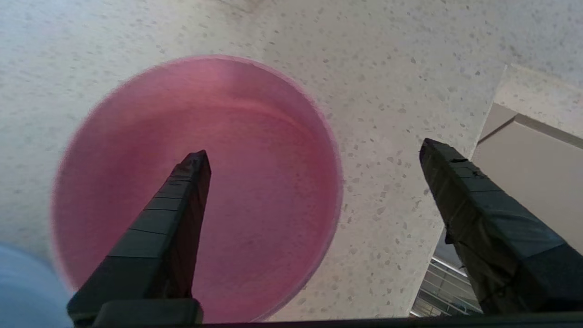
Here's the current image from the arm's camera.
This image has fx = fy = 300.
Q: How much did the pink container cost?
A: The photo doesn't show its price, so I can't tell.
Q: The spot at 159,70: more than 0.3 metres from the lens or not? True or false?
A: False
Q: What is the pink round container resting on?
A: It is resting on a pale speckled countertop.
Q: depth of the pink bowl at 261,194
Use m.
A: 0.173 metres
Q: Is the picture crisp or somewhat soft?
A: Somewhat soft and blurry
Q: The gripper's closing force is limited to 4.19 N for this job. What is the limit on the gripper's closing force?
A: 4.19 N
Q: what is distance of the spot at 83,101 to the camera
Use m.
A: 0.204 metres
